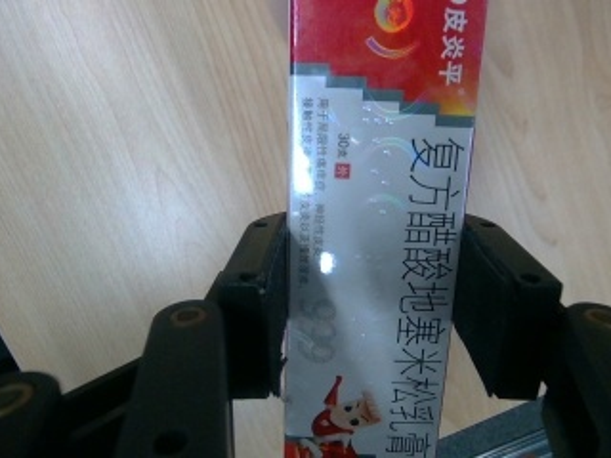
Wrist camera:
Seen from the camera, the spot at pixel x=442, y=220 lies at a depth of 0.079 m.
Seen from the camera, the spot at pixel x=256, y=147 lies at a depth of 0.251 m.
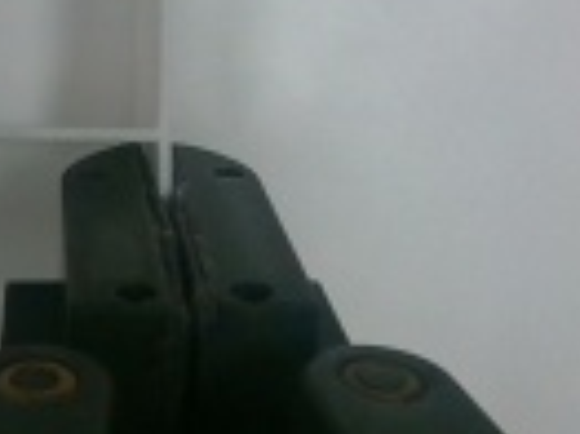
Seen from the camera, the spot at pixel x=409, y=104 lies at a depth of 0.166 m.
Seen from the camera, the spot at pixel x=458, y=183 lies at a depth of 0.171 m.
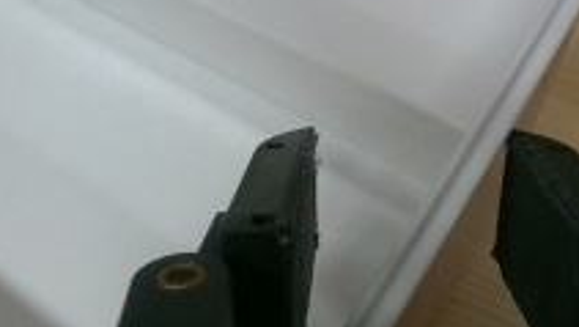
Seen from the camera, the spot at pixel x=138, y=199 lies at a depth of 0.190 m.
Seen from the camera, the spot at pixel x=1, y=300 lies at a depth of 0.178 m.
